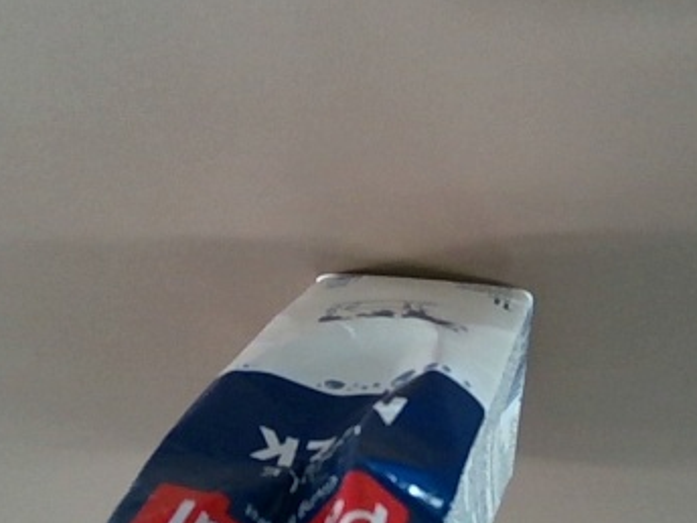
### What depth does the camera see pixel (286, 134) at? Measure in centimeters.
approximately 25.3cm

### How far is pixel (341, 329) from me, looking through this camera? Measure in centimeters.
approximately 19.9cm

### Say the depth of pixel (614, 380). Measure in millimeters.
approximately 281mm

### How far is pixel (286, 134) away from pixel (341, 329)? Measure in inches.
approximately 3.2in

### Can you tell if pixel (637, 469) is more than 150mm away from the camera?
yes

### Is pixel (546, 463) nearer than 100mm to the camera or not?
no

